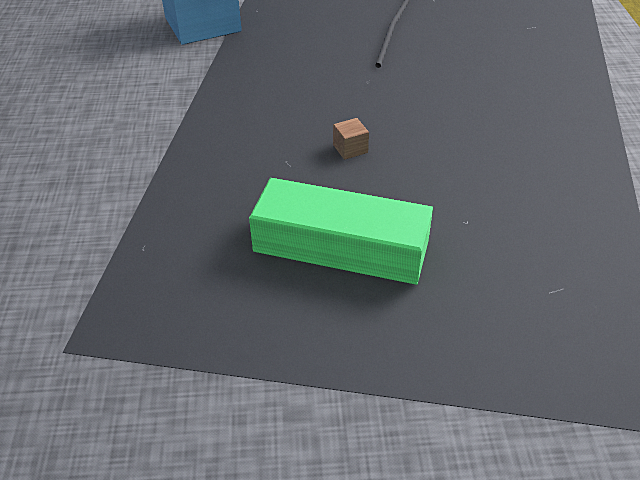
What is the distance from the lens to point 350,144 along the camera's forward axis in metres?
0.53

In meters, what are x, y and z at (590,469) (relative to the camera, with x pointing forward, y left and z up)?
(0.362, -0.140, -0.119)

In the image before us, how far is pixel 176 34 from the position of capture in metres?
0.67

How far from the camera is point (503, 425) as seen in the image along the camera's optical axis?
381 millimetres

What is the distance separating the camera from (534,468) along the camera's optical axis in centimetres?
36.3

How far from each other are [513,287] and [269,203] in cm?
16.6

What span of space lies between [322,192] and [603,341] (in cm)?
19.7

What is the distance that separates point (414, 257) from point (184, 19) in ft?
1.17

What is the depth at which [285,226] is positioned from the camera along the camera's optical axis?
1.464ft

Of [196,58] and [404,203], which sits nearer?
[404,203]

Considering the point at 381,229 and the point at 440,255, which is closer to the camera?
the point at 381,229

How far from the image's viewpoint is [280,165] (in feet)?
1.77

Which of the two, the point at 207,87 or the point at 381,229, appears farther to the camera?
the point at 207,87

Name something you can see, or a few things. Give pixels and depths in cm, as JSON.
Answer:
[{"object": "block", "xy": [341, 229], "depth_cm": 43.9}]

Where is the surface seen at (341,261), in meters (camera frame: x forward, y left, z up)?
(0.454, -0.014, -0.014)

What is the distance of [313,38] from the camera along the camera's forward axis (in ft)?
2.21

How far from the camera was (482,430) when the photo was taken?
37.9cm

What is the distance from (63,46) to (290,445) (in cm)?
47.7
